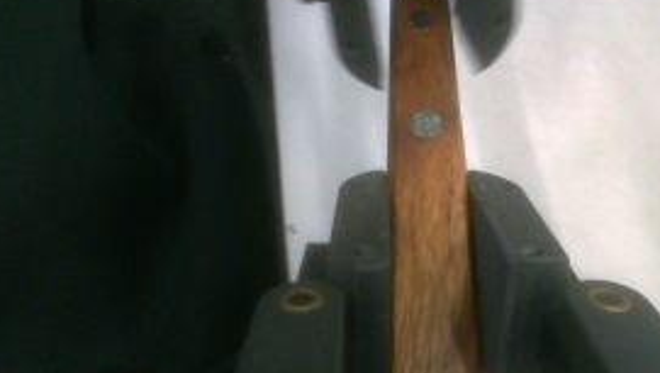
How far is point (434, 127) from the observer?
0.306ft

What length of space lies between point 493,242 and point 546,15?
0.429 ft

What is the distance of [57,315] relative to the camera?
6.93 inches

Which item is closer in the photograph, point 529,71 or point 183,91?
point 529,71

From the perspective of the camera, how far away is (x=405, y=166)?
3.56 inches

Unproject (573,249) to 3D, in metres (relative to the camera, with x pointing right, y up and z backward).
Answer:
(0.071, -0.018, -0.148)

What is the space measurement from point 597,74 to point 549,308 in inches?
4.91

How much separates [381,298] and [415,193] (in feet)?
0.072

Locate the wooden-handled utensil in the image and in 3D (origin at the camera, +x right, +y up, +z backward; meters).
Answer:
(427,252), at (0.015, -0.010, -0.082)

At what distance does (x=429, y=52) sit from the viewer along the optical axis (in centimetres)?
10.0

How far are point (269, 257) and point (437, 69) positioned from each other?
0.101 m

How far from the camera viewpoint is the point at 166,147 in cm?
20.5

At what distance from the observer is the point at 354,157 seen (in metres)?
0.167

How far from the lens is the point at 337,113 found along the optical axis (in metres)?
0.173

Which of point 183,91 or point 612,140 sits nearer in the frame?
point 612,140

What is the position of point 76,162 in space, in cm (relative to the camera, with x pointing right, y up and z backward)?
(-8.6, 0.8, -18.9)

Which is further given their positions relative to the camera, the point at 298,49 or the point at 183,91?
the point at 183,91

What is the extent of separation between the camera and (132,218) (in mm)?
189
